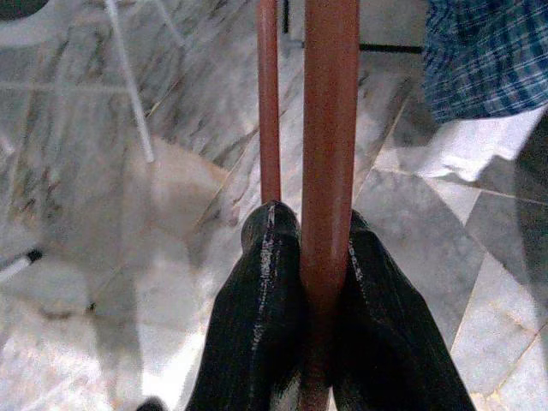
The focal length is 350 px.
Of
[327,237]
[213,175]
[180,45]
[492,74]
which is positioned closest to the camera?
[327,237]

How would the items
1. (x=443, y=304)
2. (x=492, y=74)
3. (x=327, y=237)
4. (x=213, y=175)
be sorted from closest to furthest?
(x=327, y=237) → (x=492, y=74) → (x=443, y=304) → (x=213, y=175)

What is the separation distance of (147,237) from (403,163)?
633 mm

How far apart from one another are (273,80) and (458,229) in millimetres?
761

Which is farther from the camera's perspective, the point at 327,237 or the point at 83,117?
the point at 83,117

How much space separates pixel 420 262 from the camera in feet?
2.44

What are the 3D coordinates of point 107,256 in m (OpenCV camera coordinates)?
(-0.388, 0.125, 0.804)

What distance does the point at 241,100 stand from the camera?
928 millimetres

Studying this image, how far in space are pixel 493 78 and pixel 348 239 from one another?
378 millimetres

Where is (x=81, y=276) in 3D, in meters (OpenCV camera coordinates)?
(-0.440, 0.168, 0.790)

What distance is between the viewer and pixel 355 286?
6.1 centimetres

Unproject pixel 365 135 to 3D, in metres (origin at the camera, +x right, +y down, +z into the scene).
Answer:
(0.227, -0.167, 0.863)

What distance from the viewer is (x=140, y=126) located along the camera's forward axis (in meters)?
0.81

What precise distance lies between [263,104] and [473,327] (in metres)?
0.75

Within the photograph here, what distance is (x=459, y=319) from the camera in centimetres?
70.3

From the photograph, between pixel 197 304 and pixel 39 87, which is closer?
pixel 197 304

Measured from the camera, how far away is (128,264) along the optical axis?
0.79 m

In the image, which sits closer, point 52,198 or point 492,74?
point 492,74

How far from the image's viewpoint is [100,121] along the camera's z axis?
93.7 cm

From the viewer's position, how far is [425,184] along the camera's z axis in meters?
0.81

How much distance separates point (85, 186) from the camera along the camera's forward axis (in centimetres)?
87.0

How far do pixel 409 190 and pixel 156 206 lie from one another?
60.2cm

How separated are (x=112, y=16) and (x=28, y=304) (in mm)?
644
